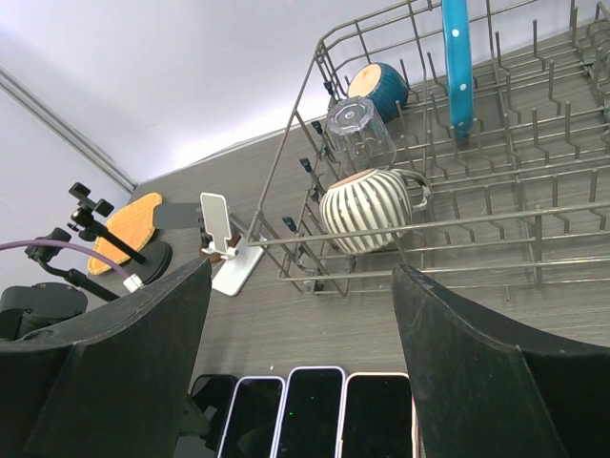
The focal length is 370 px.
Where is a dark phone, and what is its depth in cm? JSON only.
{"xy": [249, 438], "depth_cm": 41.7}
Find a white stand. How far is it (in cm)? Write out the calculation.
Pixel: (242, 258)
Opposite edges: (217, 194), (242, 286)
Span in pixels = sqrt((242 - 217)^2 + (286 - 194)^2) = 95 px
Physical span ≈ 14.7 cm
Depth = focal length * physical span / span in pixels = 370 * 14.7 / 95 = 57.3 cm
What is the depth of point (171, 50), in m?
0.740
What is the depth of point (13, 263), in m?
0.802
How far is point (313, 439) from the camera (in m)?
0.382
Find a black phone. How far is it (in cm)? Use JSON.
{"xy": [312, 405], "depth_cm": 40.4}
